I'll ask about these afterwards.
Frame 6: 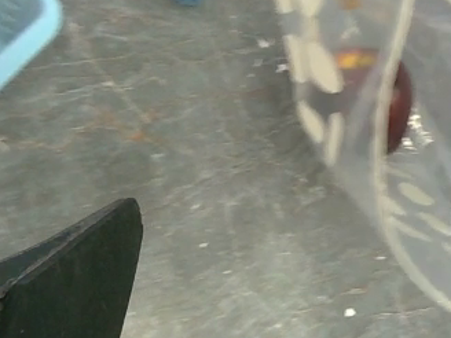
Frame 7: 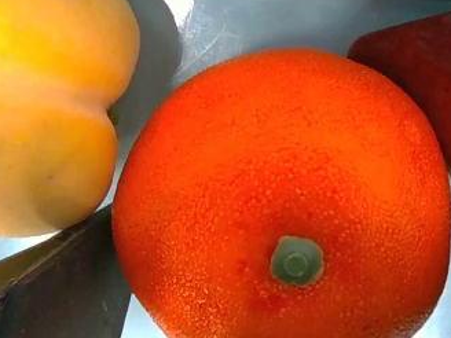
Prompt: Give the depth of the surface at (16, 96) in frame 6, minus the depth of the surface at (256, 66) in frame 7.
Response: 23.1 cm.

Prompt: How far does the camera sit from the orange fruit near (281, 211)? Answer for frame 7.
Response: ~9.8 cm.

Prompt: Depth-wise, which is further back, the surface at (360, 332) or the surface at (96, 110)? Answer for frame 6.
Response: The surface at (360, 332).

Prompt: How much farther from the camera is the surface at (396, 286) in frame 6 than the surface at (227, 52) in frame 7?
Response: 29.9 cm.

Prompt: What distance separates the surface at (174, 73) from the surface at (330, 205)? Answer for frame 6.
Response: ~16.1 cm.

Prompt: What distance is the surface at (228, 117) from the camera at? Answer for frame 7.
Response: ~10.5 cm.

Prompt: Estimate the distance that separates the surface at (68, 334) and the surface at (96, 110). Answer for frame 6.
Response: ~26.7 cm.

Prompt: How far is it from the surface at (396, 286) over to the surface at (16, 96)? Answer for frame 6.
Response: ~32.3 cm.

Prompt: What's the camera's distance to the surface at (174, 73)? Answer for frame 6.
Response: ~38.7 cm.

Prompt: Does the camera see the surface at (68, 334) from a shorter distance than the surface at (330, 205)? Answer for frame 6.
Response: Yes.

